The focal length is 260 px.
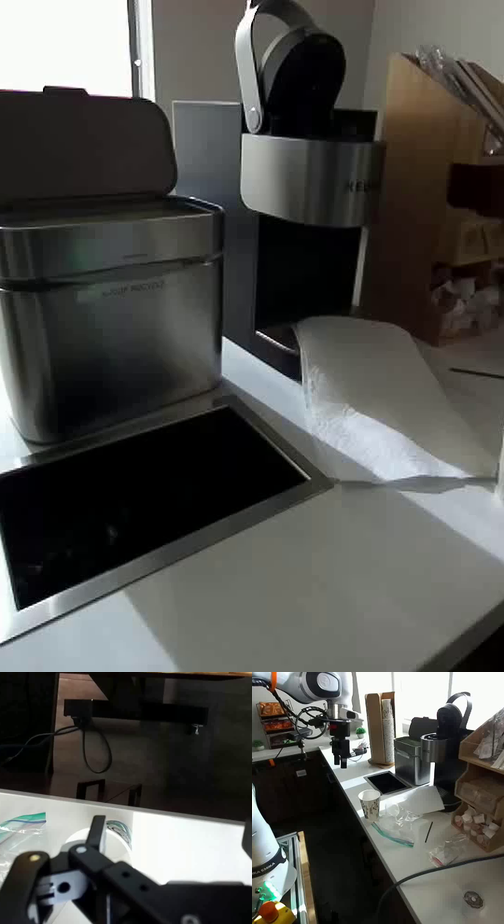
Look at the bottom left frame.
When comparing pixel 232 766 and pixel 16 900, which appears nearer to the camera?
pixel 16 900

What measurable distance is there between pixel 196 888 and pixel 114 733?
4.013ft

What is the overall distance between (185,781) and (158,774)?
0.129m

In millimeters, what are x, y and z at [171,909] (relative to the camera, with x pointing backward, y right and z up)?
(-72, 13, -32)

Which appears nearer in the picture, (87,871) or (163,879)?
(87,871)

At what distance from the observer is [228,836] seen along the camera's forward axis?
14.92 inches

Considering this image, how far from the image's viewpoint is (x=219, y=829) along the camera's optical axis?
379mm

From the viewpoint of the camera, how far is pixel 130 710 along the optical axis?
1052 millimetres

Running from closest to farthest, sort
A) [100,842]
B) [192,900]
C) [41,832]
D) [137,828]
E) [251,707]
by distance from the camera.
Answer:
[192,900] → [100,842] → [41,832] → [137,828] → [251,707]

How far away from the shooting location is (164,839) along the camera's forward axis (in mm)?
393

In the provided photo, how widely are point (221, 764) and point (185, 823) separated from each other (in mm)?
913

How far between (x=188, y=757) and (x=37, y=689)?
2.610 ft

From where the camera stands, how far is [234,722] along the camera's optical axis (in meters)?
1.171

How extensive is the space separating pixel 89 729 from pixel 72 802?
0.945m

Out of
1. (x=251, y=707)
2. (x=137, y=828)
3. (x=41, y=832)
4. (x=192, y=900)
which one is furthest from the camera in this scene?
(x=251, y=707)

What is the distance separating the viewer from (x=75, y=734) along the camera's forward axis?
1294 mm

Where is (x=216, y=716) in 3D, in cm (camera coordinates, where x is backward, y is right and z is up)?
(-117.8, 41.6, 37.6)

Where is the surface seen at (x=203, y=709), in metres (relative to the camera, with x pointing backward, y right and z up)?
(-1.116, 0.336, 0.384)

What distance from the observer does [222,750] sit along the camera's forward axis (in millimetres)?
1194

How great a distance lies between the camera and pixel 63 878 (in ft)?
0.366

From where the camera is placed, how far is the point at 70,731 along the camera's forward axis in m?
1.280

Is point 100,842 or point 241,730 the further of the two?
point 241,730

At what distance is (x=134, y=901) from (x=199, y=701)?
49.12 inches
